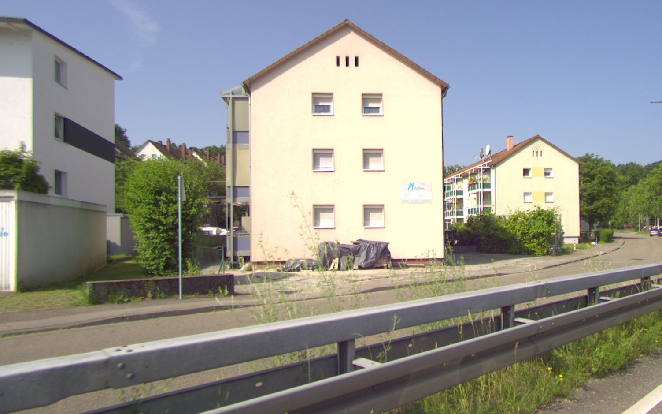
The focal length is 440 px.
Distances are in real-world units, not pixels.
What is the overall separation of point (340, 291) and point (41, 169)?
17.3 meters

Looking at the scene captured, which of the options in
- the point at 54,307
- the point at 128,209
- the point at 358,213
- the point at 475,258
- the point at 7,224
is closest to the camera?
the point at 54,307

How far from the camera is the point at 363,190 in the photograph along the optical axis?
69.1 ft

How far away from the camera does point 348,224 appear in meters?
21.0

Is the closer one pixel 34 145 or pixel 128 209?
pixel 128 209

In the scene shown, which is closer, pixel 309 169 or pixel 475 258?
pixel 309 169

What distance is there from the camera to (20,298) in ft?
34.8

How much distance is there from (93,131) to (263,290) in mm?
20780

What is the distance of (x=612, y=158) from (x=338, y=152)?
6224 cm

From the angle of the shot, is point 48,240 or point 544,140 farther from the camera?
point 544,140

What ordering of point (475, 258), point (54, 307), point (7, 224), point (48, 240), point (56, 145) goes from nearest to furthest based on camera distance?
point (54, 307) < point (7, 224) < point (48, 240) < point (56, 145) < point (475, 258)

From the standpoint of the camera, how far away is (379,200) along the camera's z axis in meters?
21.1

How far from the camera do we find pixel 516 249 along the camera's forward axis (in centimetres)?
2901

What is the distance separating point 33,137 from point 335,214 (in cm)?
1437

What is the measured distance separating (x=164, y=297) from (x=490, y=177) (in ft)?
144

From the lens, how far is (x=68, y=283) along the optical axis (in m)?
12.8

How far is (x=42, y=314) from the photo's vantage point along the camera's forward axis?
29.7 feet

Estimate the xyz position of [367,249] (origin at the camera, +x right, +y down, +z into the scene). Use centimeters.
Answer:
(164, 181, 1929)

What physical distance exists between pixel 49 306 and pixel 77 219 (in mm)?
5569

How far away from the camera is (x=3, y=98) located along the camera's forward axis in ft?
69.1

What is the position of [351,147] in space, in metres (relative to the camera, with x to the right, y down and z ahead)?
(1.01, -2.75, 21.15)

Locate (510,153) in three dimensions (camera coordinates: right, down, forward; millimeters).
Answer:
(19408, -5509, 46164)

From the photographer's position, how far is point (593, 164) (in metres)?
65.5
